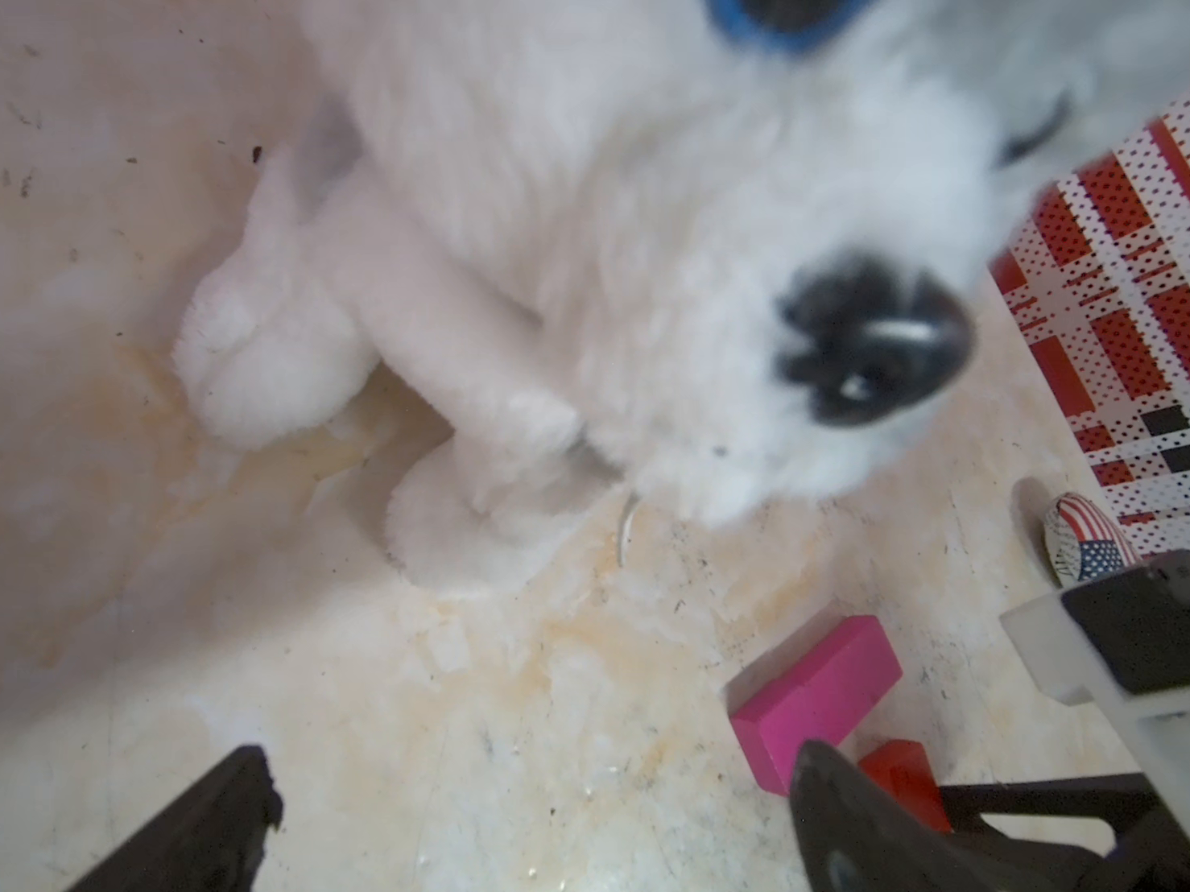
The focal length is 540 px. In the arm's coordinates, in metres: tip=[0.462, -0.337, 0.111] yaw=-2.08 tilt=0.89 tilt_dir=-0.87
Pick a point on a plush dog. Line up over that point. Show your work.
Plush dog: pixel (650, 213)
Going straight down, the gripper lands at: (410, 725)
Gap right in the image ≈ -0.016 m (measured in the arm's xy plane; from this camera angle, the point appears right of the landing spot)
Gap up in the image ≈ 0.053 m
Image right, in the arm's axes = (cos(yaw), sin(yaw)) = (cos(-2.08), sin(-2.08)) = (-0.487, -0.873)
Image up, in the arm's axes = (-sin(yaw), cos(yaw)) = (0.873, -0.487)
Move = gap right × image right + gap up × image up = -0.016 × (-0.487, -0.873) + 0.053 × (0.873, -0.487) = (0.054, -0.012) m
Goal = tip + move = (0.462, -0.337) + (0.054, -0.012) = (0.516, -0.349) m
Length of the move = √(0.054² + (-0.012)²) = 0.055 m
Lined up already (within 0.02 m)? 0.055 ≥ 0.02, so no
